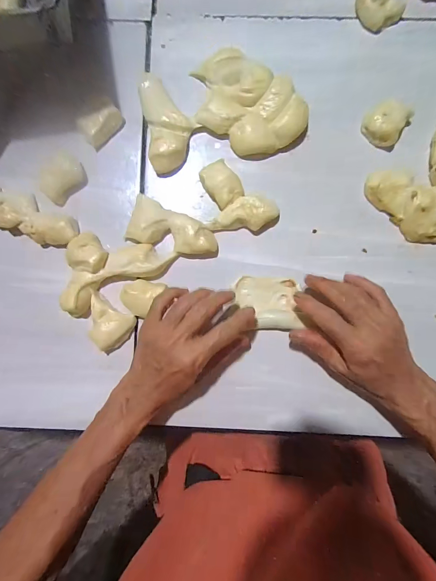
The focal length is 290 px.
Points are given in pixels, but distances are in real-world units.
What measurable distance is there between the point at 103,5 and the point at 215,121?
0.681ft

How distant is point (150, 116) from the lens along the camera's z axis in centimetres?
34.4

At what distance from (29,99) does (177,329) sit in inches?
12.33

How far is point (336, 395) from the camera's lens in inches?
14.65

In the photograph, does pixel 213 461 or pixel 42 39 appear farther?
pixel 213 461

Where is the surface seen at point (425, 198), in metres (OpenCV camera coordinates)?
(0.231, -0.102, 0.322)

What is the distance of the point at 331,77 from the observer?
0.42 m

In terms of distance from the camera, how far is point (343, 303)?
28.1 centimetres

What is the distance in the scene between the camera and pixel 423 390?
0.941ft

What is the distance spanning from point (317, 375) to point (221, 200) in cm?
25.7

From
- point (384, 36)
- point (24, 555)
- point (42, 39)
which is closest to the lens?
point (24, 555)

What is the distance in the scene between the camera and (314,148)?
1.516 ft

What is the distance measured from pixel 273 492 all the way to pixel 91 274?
1.014 ft

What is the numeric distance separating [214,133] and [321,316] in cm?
24.3

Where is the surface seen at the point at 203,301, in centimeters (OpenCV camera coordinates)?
(-1.4, 1.1, 28.2)

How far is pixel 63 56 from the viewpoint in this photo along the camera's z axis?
0.33 m

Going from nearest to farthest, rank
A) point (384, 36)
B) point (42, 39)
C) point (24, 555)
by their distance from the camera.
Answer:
point (24, 555) < point (42, 39) < point (384, 36)

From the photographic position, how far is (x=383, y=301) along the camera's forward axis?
0.30m

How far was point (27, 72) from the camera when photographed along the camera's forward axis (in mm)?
316

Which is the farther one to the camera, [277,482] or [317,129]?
[317,129]

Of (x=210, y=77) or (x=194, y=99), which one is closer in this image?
(x=210, y=77)

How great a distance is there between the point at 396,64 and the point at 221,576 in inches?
23.44

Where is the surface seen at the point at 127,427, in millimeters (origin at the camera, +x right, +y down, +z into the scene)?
(-89, 136, 288)
